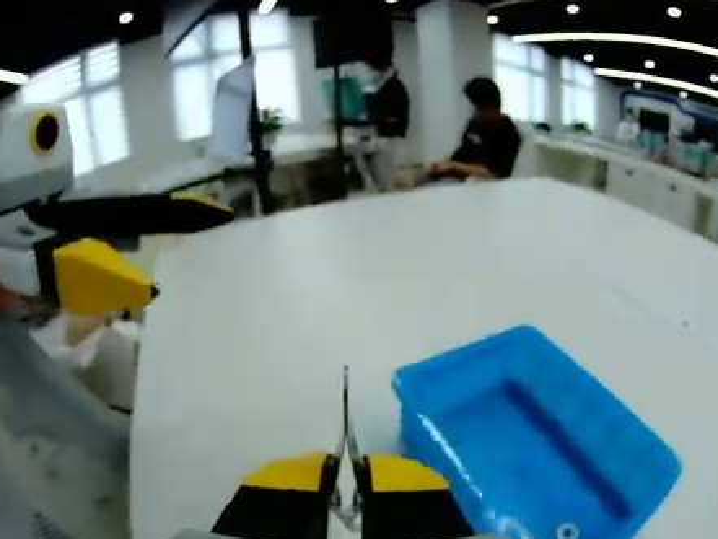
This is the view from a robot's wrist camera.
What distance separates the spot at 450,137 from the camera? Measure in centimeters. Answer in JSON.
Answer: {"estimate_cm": 356.2}
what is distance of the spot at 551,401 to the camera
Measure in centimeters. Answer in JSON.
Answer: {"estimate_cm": 21.5}
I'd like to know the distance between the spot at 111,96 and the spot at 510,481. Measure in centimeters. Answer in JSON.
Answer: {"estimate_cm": 441.2}
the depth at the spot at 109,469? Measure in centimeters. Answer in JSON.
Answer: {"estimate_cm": 18.5}
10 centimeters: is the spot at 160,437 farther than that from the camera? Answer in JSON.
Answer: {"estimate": true}
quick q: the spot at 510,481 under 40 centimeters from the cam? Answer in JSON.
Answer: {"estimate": true}
